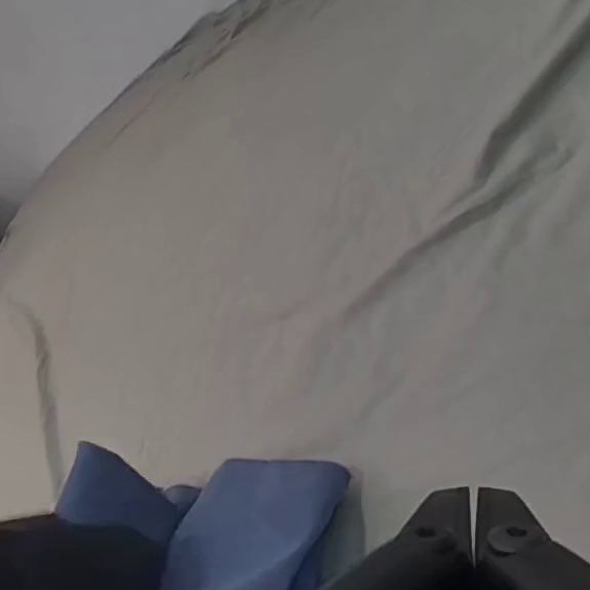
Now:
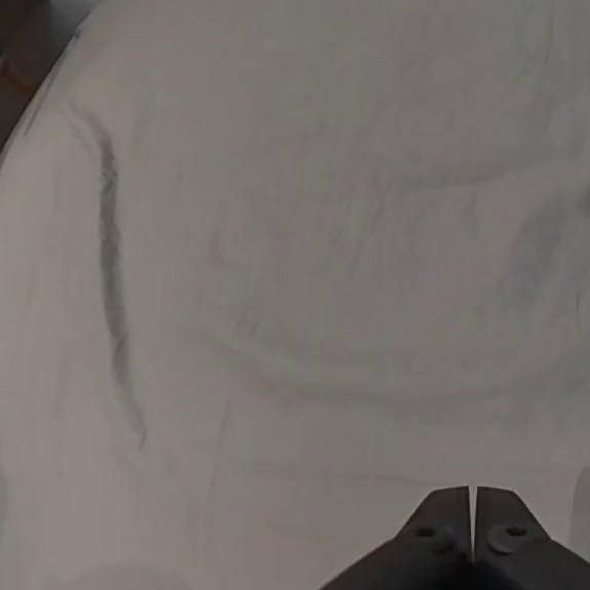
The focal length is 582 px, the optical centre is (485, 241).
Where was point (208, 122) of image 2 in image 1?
[114, 304]
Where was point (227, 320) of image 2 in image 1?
[130, 450]
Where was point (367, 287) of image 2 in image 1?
[216, 407]
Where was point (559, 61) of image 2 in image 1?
[339, 219]
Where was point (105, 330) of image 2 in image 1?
[47, 476]
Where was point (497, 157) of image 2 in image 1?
[295, 299]
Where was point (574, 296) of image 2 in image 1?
[335, 386]
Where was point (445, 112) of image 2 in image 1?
[266, 272]
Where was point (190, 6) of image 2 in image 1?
[98, 204]
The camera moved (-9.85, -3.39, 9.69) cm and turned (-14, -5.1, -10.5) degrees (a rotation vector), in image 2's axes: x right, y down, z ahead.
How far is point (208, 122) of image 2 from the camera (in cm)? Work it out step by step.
Same point in image 1: (114, 304)
Lens distortion: too large to triangulate
Depth by eye: about 47.0 cm
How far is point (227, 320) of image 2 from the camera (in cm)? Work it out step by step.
Same point in image 1: (130, 450)
Lens distortion: too large to triangulate
Depth by eye: about 32.1 cm
